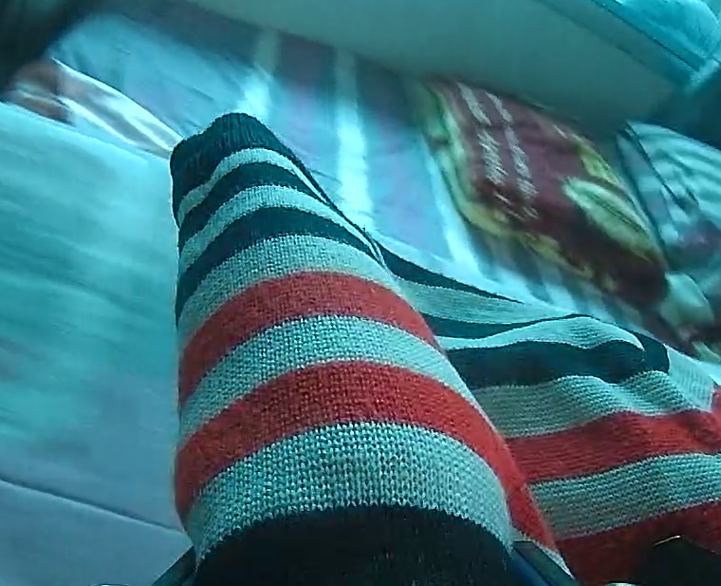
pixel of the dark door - Not in frame.
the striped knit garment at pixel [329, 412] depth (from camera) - 13.0 cm.
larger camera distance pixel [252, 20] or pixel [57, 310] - Pixel [252, 20].
